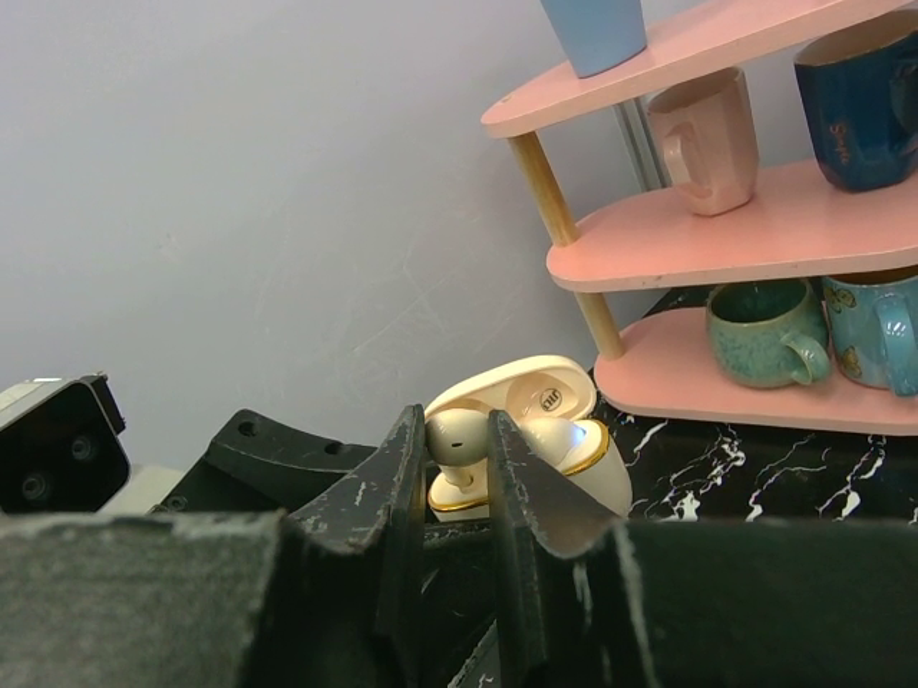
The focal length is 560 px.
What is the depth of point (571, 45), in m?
0.449
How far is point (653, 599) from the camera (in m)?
0.031
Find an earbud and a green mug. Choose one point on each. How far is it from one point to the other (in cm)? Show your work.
Earbud: pixel (456, 430), depth ~ 15.1 cm
Green mug: pixel (766, 326), depth ~ 49.9 cm
Gap across the image ~ 27.5 cm
Depth gap = 49.9 - 15.1 = 34.8 cm
Distance = sqrt(gap across the image**2 + depth gap**2) = sqrt(27.5**2 + 34.8**2) = 44.4 cm
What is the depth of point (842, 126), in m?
0.416
